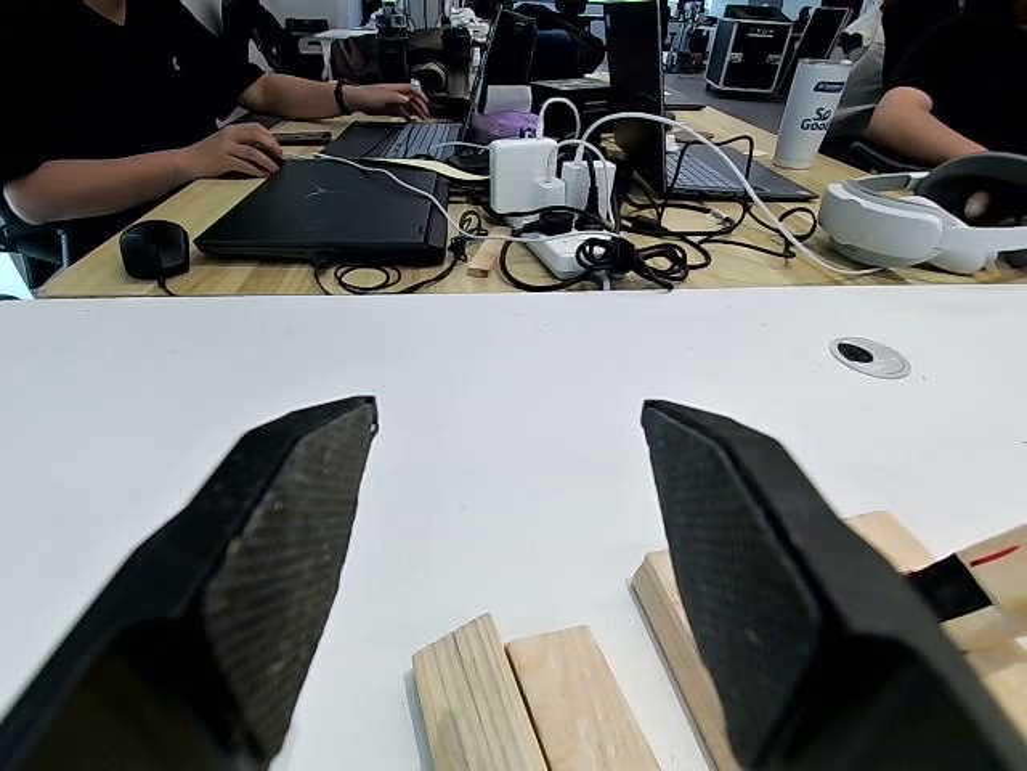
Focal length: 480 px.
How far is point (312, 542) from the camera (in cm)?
7.2
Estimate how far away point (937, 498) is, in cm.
29.2
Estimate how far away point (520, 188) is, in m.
0.549
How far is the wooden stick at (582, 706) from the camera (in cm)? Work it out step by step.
Physical size: about 3.4 cm
Edge pixels: (535, 724), (621, 692)
Size in the image = sqrt((621 - 535)^2 + (724 - 692)^2) = 92 px
Depth = focal length * physical size / size in the image = 480 * 3.4 / 92 = 17.7 cm
